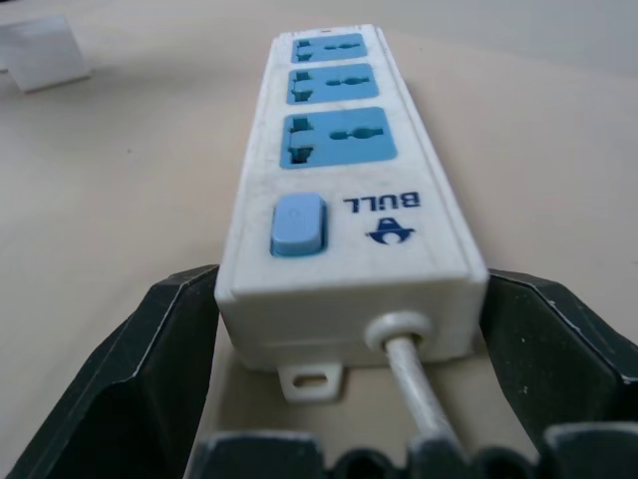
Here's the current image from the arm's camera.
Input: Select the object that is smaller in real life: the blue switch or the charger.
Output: the blue switch
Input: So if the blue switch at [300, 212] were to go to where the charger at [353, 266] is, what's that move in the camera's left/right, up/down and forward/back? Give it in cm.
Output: 1.1cm to the right, 1.2cm down and 0.9cm back
